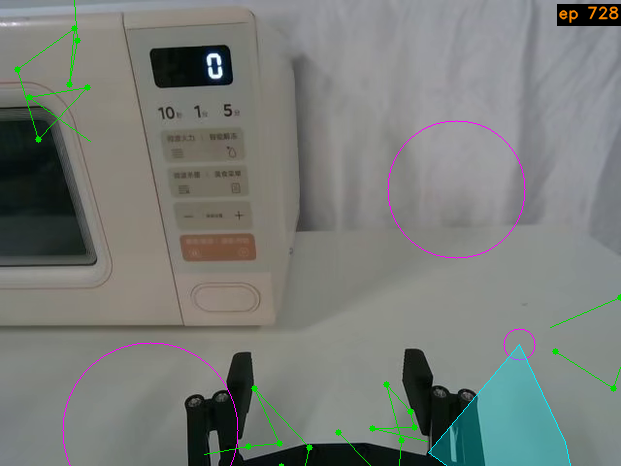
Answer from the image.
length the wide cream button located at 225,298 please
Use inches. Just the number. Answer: 2.2
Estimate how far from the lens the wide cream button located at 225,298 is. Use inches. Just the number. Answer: 12.4
